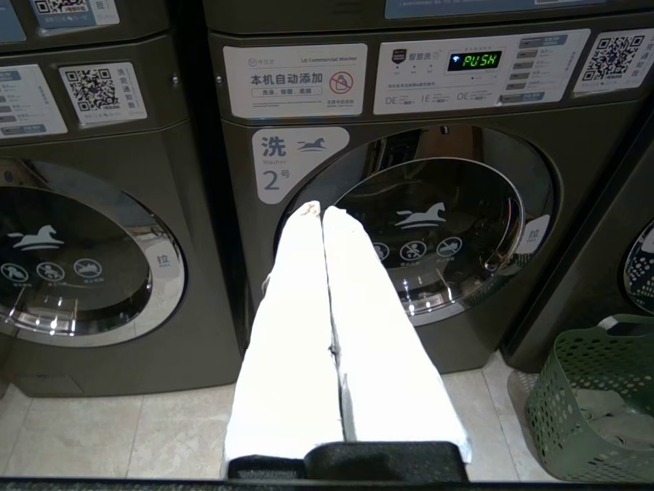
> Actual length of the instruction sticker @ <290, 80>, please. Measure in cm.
19.3cm.
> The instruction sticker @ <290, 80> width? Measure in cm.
10.1cm.
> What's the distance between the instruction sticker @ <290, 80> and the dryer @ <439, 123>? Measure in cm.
24.1cm.
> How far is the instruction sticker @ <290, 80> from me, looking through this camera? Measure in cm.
63.3cm.
